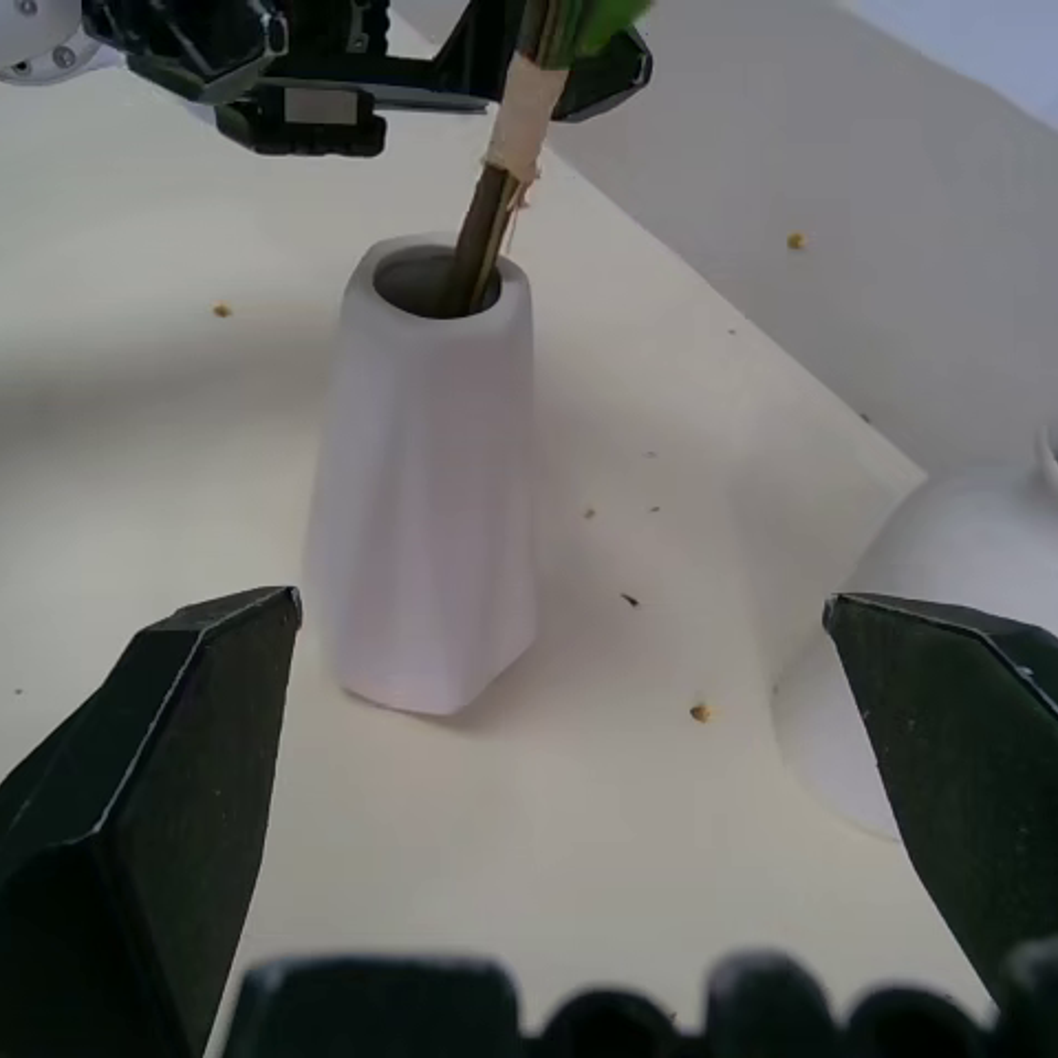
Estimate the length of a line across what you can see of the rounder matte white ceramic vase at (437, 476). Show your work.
Real size: about 5.8 cm
Opposite edges: (318, 476), (530, 476)
Apparent size = 530 - 318 = 212 px
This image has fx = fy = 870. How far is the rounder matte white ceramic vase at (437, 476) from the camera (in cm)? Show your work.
Depth = focal length * real size / apparent size = 870 * 5.8 / 212 = 23.8 cm
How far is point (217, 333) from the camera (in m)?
0.41
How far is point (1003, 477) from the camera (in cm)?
23.2
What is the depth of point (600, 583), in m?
0.36
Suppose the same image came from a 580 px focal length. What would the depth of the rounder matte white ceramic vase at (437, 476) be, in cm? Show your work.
Depth = focal length * real size / apparent size = 580 * 5.8 / 212 = 15.9 cm
